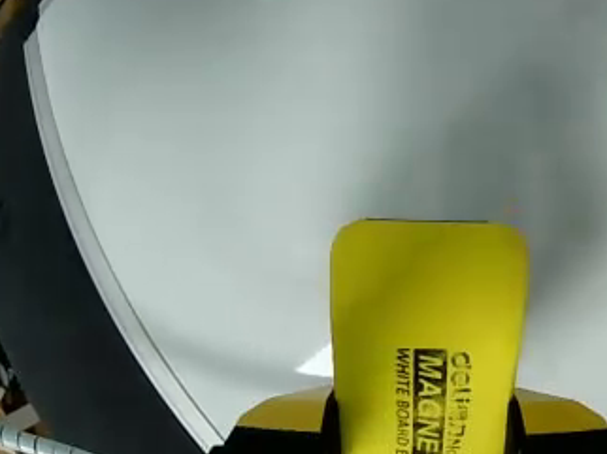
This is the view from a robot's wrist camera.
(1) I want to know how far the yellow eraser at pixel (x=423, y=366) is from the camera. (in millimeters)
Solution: 90
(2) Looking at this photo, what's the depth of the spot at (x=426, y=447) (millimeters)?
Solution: 87
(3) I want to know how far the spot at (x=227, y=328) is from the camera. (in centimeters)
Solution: 17.3
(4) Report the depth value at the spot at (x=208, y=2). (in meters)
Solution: 0.172
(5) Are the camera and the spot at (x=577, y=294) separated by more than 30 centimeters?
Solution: no
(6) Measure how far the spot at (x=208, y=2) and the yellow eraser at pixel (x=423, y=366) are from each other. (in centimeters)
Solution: 18.3
